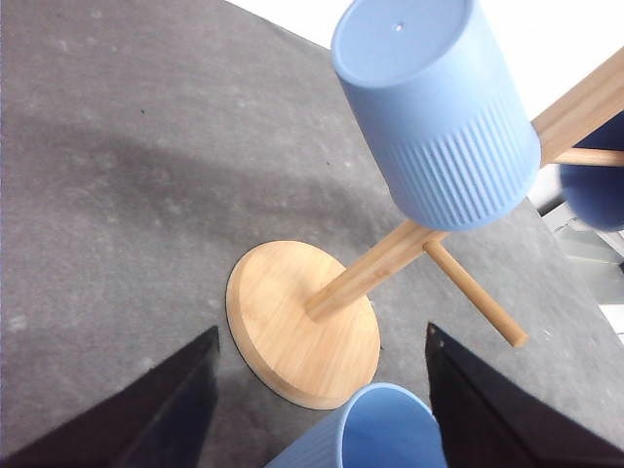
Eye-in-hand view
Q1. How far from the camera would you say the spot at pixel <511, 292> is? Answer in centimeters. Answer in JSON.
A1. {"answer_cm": 65.9}

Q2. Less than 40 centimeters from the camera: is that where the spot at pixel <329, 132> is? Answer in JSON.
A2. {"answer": false}

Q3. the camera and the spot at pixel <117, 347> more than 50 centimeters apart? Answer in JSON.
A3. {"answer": false}

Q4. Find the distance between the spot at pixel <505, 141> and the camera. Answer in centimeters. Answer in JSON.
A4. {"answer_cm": 19.7}

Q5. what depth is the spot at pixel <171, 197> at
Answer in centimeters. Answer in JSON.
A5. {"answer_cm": 37.6}

